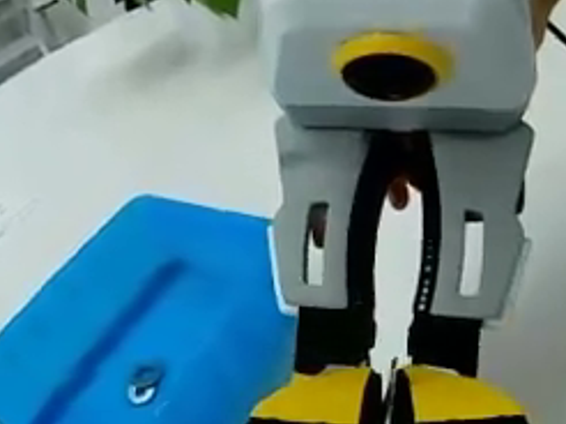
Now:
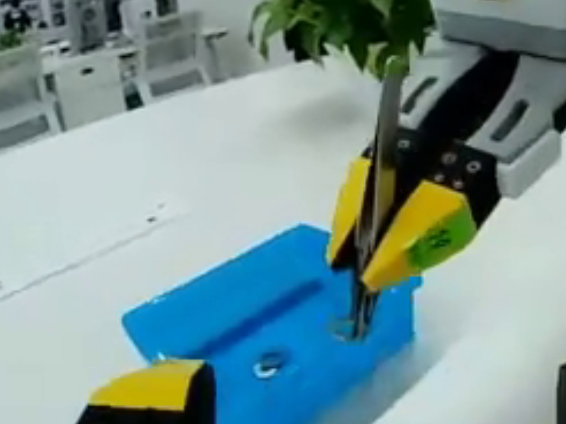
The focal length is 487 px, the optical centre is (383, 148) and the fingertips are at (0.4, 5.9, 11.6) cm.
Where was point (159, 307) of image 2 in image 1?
[8, 341]
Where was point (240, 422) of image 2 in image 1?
out of view
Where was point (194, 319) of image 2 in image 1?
[50, 344]
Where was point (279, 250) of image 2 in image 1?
[123, 232]
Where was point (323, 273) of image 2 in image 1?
[182, 249]
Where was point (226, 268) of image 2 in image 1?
[68, 270]
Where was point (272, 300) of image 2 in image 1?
[130, 298]
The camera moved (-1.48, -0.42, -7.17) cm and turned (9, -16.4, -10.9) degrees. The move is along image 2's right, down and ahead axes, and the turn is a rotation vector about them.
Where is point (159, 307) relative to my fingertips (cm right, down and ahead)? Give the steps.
Same point in image 1: (8, 341)
Lens distortion: too large to triangulate
Depth by eye ≈ 28.5 cm
Right of the camera ≈ -14.8 cm
Down from the camera ≈ 10.5 cm
Offset = (right, down, depth) - fingertips = (-14.8, 10.5, 28.5) - (0.4, 5.9, 11.6) = (-15.2, 4.6, 16.9) cm
Between the fingers? no
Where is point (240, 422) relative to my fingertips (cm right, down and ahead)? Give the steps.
Same point in image 1: out of view, so can't triangulate
Depth by eye ≈ 20.6 cm
Right of the camera ≈ -7.1 cm
Down from the camera ≈ 13.6 cm
Offset = (right, down, depth) - fingertips = (-7.1, 13.6, 20.6) - (0.4, 5.9, 11.6) = (-7.5, 7.7, 9.0) cm
Between the fingers? no
